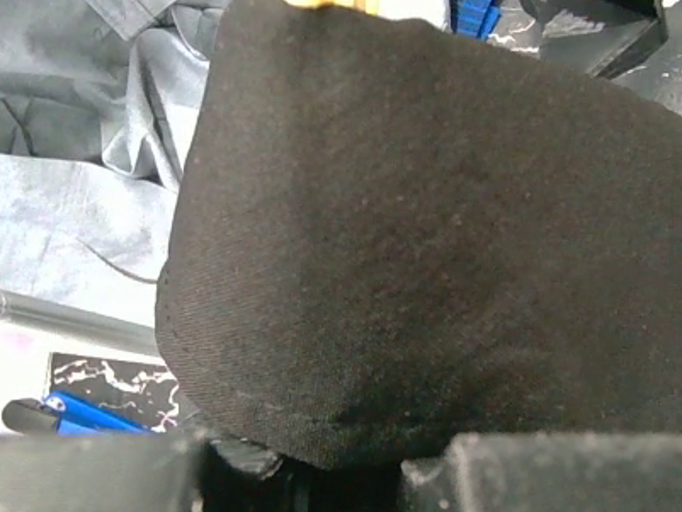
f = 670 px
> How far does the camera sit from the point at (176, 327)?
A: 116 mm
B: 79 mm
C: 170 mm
B
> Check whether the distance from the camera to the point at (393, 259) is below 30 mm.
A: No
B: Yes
A
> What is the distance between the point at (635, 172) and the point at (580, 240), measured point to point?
16 mm
